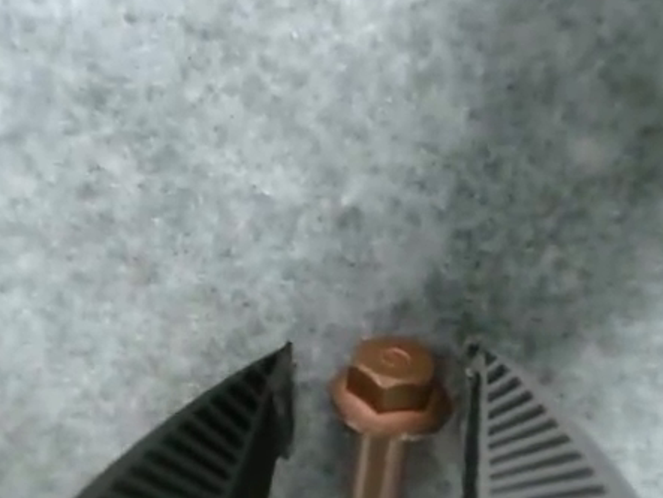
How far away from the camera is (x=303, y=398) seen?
0.143m

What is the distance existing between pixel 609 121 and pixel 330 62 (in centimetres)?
4.9

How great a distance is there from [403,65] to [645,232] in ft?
0.169

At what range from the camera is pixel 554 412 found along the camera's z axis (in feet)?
0.337

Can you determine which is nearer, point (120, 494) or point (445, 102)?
point (120, 494)

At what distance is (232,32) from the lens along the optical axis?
0.123 metres

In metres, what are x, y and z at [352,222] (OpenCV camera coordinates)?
(0.004, -0.005, 0.129)

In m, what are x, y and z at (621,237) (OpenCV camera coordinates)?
(0.051, -0.002, 0.121)

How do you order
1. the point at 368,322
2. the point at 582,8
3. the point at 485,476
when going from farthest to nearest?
the point at 368,322, the point at 582,8, the point at 485,476

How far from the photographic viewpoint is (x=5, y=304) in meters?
0.150

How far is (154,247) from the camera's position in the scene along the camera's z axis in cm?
13.9

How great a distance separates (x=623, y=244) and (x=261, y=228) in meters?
0.067

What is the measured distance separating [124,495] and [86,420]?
71 millimetres

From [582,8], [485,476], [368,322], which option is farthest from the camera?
[368,322]

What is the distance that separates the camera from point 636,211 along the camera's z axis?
0.119 metres

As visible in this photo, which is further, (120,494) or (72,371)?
(72,371)

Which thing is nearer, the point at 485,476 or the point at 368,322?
the point at 485,476

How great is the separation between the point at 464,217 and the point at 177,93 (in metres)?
0.059

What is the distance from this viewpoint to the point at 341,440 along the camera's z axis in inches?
5.66

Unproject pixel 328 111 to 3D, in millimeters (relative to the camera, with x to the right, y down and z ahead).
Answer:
(-1, -25, 124)

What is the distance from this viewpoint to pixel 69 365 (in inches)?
5.96

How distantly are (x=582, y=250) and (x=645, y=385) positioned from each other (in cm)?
2.9

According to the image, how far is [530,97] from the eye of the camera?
117 mm
